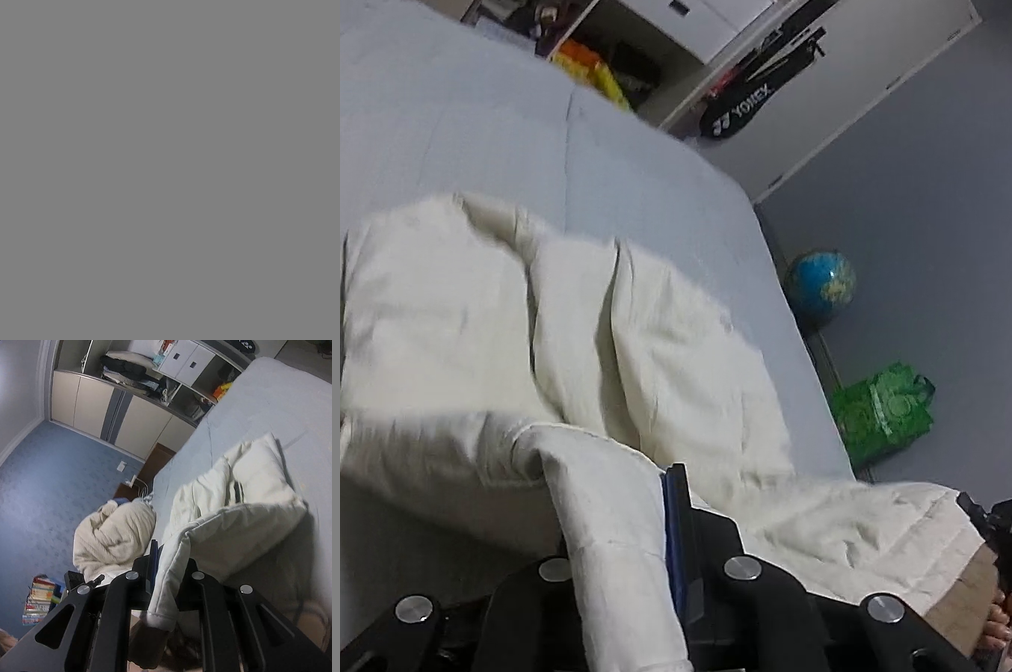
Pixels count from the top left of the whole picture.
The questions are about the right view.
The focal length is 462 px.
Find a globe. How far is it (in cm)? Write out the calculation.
Pixel: (824, 282)
Endpoints: (806, 253), (835, 318)
Span in the image = sqrt((835 - 806)^2 + (318 - 253)^2) = 71 px
True span: about 28.6 cm
Depth = focal length * true span / span in the image = 462 * 28.6 / 71 = 186.1 cm
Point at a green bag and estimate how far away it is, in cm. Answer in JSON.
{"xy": [883, 408], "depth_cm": 152.0}
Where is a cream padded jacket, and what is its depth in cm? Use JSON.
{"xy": [532, 327], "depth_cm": 35.7}
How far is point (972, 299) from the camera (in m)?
1.506
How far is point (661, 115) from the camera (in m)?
1.569
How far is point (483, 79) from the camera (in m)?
0.683
